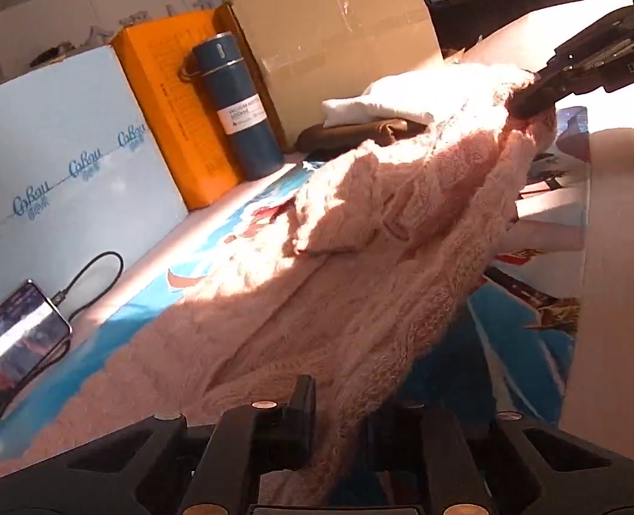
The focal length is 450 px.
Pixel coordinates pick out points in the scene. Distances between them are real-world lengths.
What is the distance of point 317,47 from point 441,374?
66.8cm

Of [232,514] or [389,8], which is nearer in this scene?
[232,514]

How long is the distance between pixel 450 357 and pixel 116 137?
20.17 inches

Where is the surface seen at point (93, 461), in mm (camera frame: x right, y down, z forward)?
(-46, 40, 75)

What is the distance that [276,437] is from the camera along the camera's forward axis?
95 millimetres

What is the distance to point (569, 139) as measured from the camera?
36.7 cm

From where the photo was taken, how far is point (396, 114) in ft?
1.742

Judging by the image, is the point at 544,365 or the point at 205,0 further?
the point at 205,0

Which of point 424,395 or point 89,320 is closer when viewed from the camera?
point 424,395

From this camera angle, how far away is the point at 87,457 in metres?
0.075

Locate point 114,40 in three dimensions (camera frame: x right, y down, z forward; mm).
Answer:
(-290, -310, 533)

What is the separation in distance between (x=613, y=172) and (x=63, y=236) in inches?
21.55

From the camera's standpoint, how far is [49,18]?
131.85 inches

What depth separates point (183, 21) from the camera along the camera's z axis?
2.005 feet

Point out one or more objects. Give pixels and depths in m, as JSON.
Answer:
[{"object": "printed table cover", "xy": [533, 344], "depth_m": 0.182}, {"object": "pink knit sweater", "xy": [366, 236], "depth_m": 0.272}]

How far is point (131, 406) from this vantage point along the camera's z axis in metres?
0.227

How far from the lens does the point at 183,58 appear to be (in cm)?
60.7

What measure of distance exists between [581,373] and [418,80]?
565 millimetres
